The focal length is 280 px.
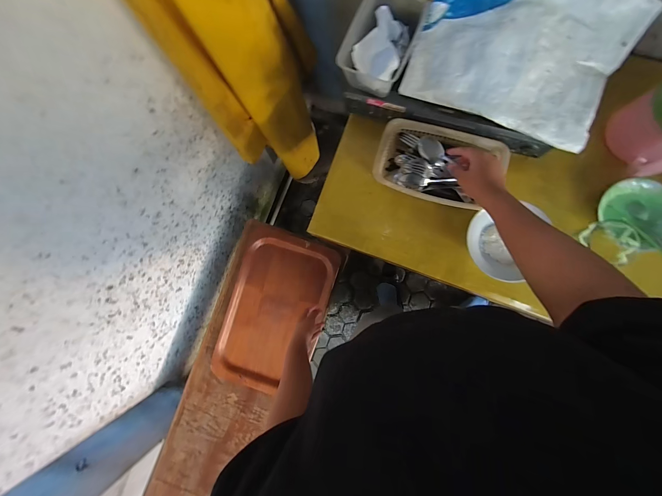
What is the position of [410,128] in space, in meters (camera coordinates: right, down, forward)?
(0.175, -0.263, 0.608)

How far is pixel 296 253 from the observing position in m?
0.909

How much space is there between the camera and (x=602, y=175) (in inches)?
23.61

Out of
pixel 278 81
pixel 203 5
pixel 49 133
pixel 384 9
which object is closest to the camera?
pixel 49 133

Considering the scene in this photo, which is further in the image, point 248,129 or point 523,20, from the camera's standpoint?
point 248,129

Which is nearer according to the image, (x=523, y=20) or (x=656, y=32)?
(x=523, y=20)

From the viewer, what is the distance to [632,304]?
27.4 cm

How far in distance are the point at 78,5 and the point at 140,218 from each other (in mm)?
390

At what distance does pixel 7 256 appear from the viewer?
1.465ft

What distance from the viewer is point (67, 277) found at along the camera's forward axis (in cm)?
54.5

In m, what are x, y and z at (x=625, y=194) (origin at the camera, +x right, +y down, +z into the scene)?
(0.598, -0.108, 0.565)

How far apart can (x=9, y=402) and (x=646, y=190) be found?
1.314 meters

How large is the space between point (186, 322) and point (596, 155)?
1322 millimetres

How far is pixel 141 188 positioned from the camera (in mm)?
632

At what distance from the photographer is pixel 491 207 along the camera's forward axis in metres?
0.460

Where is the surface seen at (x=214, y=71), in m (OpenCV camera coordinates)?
(-0.248, -0.378, 0.594)

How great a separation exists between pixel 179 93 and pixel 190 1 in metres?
0.206

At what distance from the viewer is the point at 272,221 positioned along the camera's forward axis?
4.913ft

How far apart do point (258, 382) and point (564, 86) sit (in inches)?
42.75

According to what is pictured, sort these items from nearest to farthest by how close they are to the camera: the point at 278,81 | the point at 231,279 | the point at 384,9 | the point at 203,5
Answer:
the point at 203,5 → the point at 384,9 → the point at 278,81 → the point at 231,279

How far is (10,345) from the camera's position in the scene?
49.8cm

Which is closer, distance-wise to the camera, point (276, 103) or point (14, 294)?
point (14, 294)

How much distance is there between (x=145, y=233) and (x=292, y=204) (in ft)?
2.920
